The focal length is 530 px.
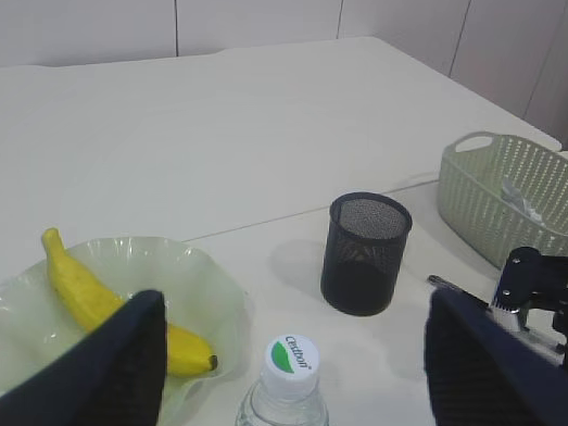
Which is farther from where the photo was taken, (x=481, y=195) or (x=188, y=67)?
(x=188, y=67)

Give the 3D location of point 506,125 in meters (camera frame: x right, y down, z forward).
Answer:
(0.403, -0.158, 0.962)

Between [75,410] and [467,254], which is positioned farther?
[467,254]

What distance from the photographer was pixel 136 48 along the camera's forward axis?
3.507 ft

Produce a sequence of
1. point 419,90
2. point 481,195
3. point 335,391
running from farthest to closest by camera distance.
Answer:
point 419,90
point 481,195
point 335,391

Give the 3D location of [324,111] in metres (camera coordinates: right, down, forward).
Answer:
(0.072, -0.182, 0.949)

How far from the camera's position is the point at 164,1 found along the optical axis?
40.78 inches

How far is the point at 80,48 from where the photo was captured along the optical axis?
1.024m

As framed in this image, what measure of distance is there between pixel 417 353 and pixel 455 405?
1.486 feet

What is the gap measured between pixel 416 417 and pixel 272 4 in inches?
36.19

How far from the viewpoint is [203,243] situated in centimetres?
63.9

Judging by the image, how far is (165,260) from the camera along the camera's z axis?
1.807 feet

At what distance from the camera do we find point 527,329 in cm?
55.6

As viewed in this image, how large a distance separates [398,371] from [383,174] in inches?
13.88

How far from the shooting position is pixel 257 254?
2.069 ft

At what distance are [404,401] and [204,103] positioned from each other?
24.78 inches

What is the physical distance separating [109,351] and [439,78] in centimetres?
113.2

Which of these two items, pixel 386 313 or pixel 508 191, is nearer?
pixel 386 313

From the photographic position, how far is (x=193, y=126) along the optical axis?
34.20 inches

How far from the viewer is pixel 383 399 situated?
0.490 m

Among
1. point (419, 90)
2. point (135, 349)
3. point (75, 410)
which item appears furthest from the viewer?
point (419, 90)

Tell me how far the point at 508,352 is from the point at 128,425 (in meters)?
0.067

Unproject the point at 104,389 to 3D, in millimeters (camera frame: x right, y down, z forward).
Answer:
(-28, 28, 87)
